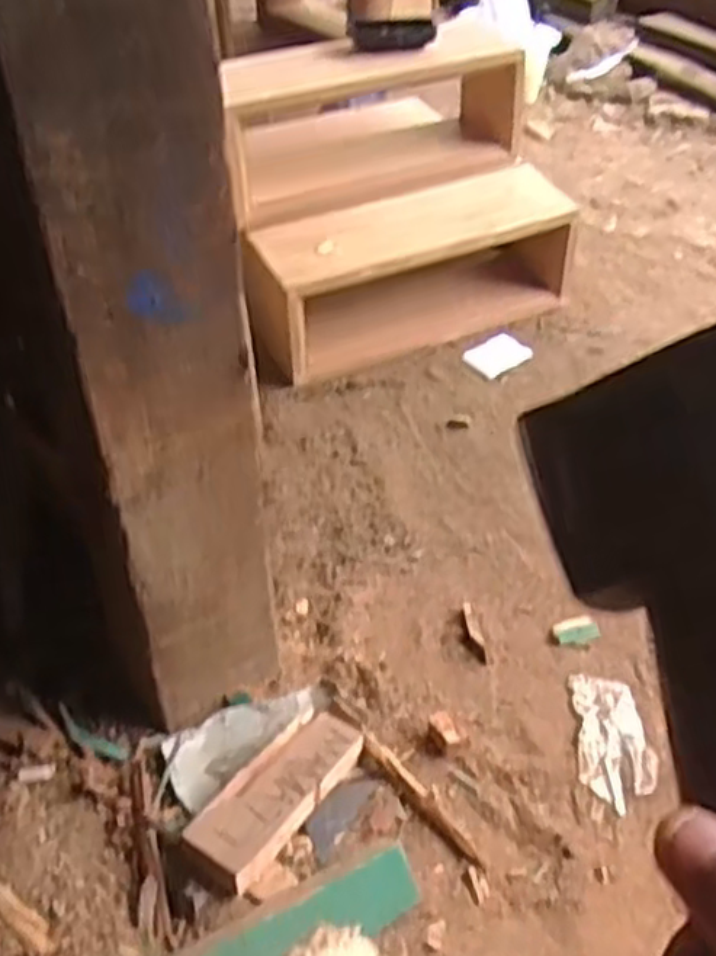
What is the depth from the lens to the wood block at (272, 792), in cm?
77.8
